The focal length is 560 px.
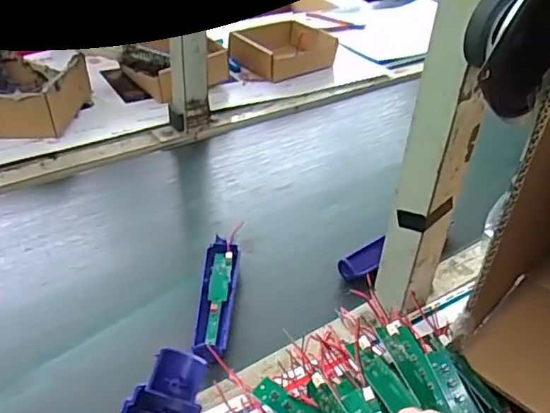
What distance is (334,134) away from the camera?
2.925 feet

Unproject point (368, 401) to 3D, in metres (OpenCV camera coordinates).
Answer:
(0.066, 0.137, 0.392)

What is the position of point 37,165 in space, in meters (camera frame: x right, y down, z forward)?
(-0.328, -0.057, 0.766)

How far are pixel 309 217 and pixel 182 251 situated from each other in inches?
6.72

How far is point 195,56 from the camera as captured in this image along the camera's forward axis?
79.7 cm

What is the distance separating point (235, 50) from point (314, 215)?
0.485 m

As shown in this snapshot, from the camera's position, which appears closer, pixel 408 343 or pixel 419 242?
pixel 408 343

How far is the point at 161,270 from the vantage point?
2.004 ft

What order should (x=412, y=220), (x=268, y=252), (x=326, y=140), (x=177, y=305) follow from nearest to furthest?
(x=412, y=220), (x=177, y=305), (x=268, y=252), (x=326, y=140)

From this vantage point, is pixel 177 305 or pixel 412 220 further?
pixel 177 305

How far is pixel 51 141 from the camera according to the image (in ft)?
2.635

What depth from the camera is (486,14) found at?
1.190 feet

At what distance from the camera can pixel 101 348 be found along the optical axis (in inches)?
20.93

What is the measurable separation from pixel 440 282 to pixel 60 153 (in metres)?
0.542

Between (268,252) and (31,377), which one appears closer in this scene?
(31,377)

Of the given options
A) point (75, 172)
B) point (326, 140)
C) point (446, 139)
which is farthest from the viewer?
point (326, 140)

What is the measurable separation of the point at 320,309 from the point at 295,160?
11.24 inches

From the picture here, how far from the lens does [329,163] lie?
82.0 cm

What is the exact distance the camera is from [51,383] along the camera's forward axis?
0.505m

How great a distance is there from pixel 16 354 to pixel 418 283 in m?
0.385

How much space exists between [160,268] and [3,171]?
0.974 ft

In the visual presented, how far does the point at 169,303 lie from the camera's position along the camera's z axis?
0.574 metres

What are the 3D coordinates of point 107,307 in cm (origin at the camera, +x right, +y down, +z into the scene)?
(-17.1, 10.3, 56.4)
